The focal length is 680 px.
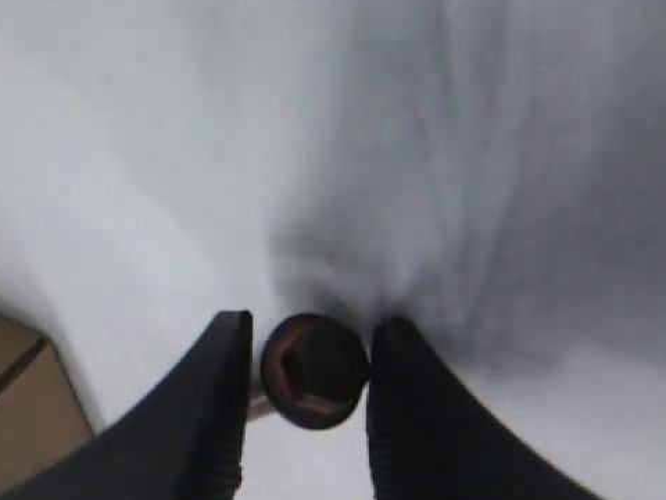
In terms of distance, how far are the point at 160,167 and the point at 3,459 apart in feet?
0.392

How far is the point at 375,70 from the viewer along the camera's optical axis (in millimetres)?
97

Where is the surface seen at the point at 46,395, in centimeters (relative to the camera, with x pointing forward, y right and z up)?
(21.0, -8.7, -4.4)

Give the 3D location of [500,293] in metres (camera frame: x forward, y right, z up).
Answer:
(0.109, 0.026, -0.007)

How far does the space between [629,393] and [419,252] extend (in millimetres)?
37

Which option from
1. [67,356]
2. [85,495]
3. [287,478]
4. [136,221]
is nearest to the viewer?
[85,495]

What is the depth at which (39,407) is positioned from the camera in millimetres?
208

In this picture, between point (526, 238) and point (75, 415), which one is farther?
point (75, 415)

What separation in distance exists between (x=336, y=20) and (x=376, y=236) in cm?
3.7

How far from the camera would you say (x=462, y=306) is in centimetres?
11.4

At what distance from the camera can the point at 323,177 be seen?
11.3cm

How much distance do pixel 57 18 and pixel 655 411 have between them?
4.83 inches

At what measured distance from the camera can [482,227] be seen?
0.103 metres

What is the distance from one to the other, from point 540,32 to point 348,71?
0.093 ft

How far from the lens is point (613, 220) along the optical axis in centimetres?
9.2

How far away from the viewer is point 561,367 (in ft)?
0.364

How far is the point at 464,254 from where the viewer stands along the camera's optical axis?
10.8 cm

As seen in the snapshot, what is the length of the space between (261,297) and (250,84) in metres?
0.048

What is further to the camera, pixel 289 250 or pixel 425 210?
pixel 289 250

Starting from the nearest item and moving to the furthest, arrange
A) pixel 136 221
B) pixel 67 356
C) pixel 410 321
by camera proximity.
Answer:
pixel 410 321 < pixel 136 221 < pixel 67 356

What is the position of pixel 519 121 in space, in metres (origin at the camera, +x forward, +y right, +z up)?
(0.091, 0.025, 0.017)

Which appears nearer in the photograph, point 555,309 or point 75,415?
point 555,309

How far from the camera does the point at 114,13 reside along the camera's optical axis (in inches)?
4.60
